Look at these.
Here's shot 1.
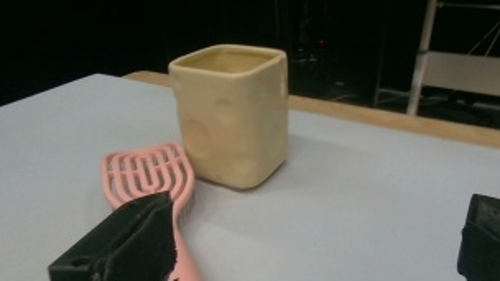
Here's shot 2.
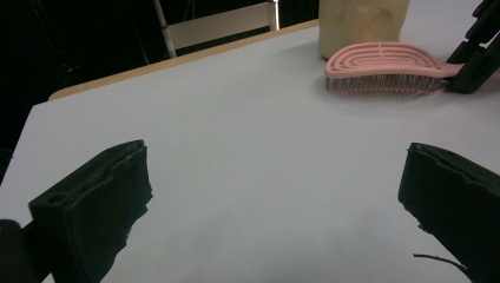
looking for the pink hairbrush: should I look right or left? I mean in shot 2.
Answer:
right
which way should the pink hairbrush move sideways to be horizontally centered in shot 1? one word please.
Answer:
right
